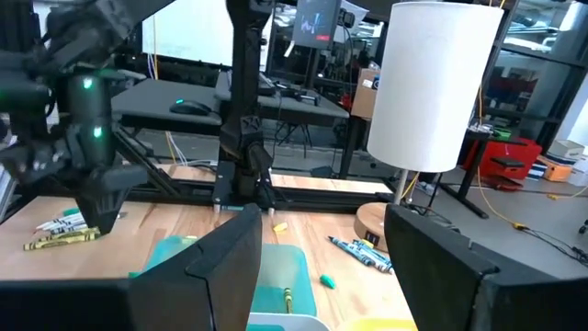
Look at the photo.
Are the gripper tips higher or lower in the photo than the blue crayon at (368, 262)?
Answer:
higher
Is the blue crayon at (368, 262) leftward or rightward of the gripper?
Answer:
right
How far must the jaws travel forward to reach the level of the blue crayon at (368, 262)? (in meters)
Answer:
0.319
